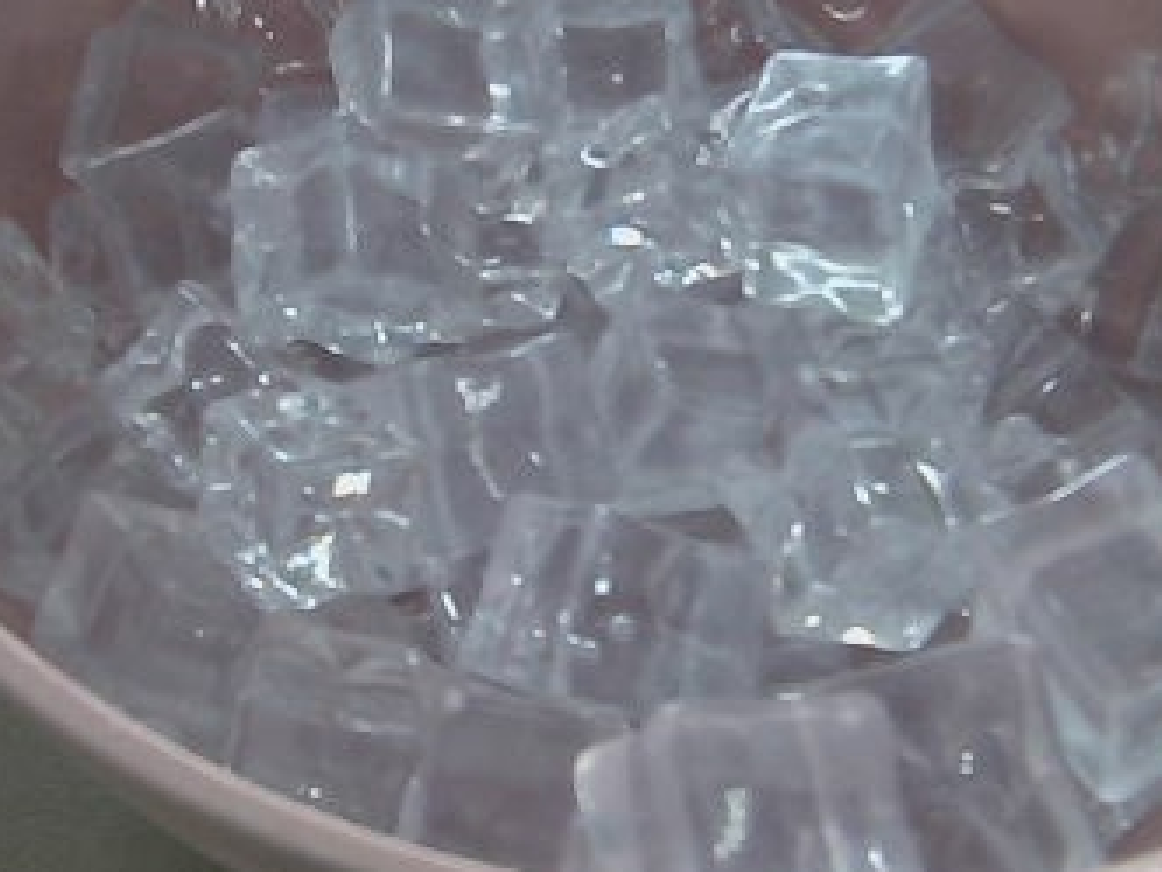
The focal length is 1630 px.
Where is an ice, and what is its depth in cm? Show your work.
Pixel: (768, 803)
Endpoints: (581, 816), (902, 795)
Span in the image = √((902 - 581)² + (816 - 795)²) = 322 px
True span ≈ 2.9 cm
Distance = focal length × true span / span in the image = 1630 × 2.9 / 322 = 14.7 cm
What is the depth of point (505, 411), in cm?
18.9
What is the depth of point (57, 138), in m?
0.220
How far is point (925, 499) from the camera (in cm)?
17.9
